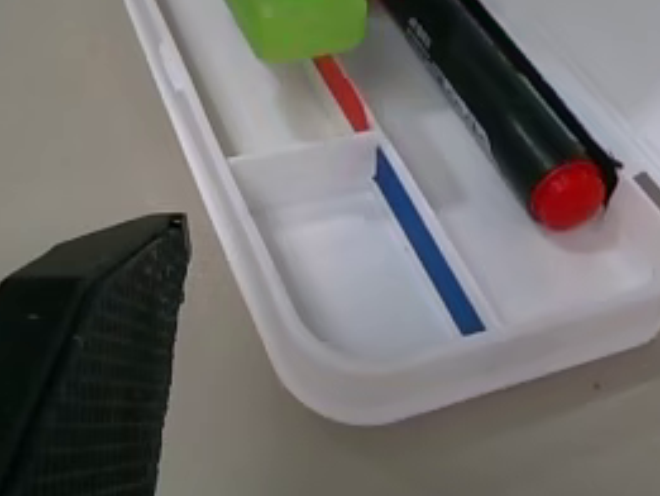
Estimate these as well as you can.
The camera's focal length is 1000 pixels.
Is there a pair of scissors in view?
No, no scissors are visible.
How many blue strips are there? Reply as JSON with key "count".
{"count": 1}
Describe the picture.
An open white plastic case with compartments sits on a grayish surface, holding a dark marker with a red end and a bright green object, with a black gripper finger at the left.
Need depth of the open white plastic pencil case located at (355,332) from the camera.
206 millimetres.
